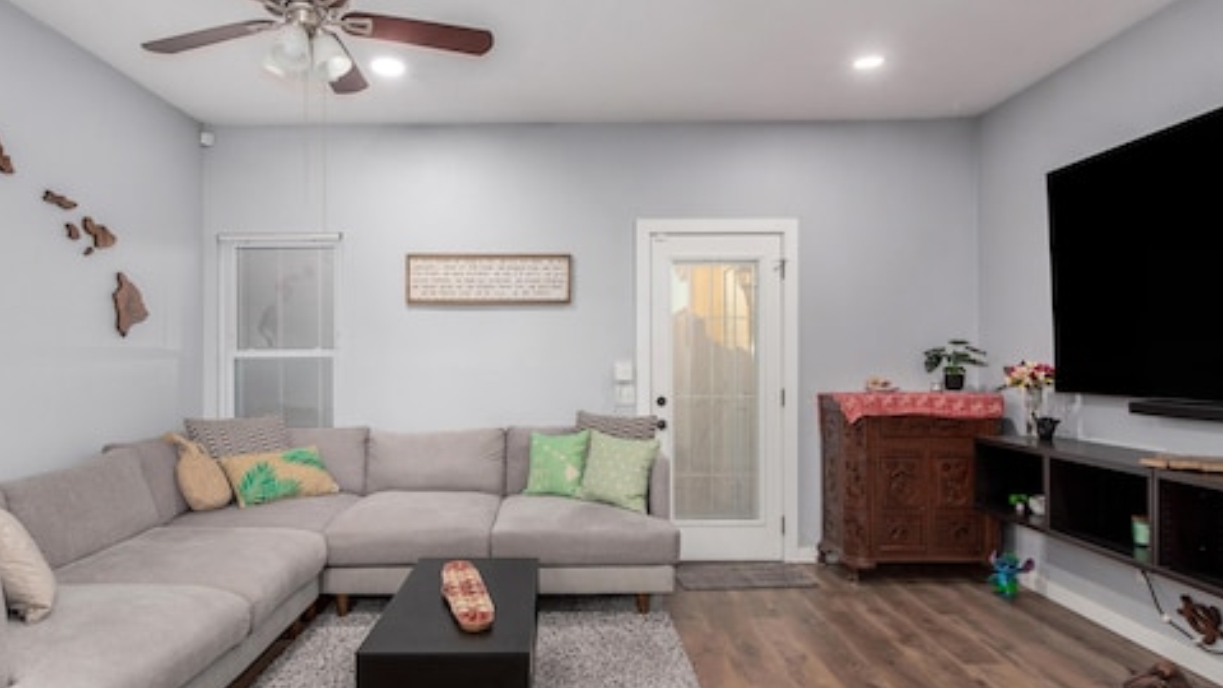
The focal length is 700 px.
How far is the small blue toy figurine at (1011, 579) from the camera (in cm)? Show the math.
Endpoints: (989, 565), (1035, 565)
Physical size ~ 23.9 cm
Size in the image = 1035 - 989 = 46 px
Distance = focal length * physical size / size in the image = 700 * 23.9 / 46 = 363.7 cm
